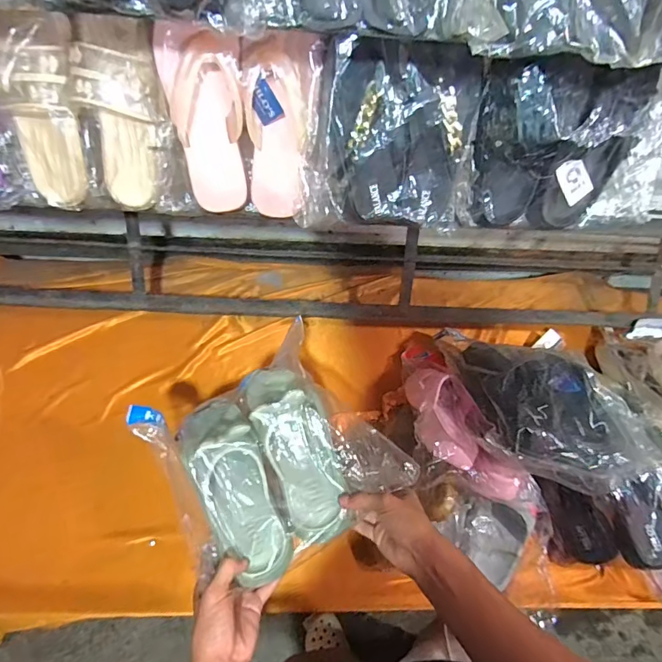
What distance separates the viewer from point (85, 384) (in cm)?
82.6

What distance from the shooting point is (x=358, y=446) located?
57.4 centimetres

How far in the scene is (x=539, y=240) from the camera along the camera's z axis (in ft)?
3.644

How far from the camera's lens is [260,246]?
1002mm

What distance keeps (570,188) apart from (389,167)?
0.250 meters

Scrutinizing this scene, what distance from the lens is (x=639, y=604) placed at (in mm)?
710

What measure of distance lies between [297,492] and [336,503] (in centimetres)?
5.3

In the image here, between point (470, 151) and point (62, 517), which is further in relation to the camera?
point (62, 517)

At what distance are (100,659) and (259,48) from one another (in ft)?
4.784

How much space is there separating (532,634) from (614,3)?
23.10 inches

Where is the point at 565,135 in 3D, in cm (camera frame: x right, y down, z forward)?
(27.3, -22.7, 51.0)

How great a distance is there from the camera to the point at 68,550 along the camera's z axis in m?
0.686

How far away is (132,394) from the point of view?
824 mm

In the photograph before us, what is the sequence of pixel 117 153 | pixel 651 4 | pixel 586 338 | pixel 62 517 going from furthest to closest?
pixel 586 338 → pixel 62 517 → pixel 117 153 → pixel 651 4

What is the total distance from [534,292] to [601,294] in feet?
0.533

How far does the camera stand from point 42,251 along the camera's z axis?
3.237ft

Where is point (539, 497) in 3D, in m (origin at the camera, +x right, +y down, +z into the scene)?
(0.325, 0.260, 0.684)

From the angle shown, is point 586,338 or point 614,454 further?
point 586,338

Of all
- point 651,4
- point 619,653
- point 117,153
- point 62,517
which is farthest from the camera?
point 619,653

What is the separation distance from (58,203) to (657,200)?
3.960ft

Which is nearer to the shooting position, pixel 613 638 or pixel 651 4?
pixel 651 4

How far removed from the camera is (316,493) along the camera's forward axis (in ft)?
1.827

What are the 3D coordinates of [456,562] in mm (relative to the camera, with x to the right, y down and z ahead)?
(133, 246, 465)
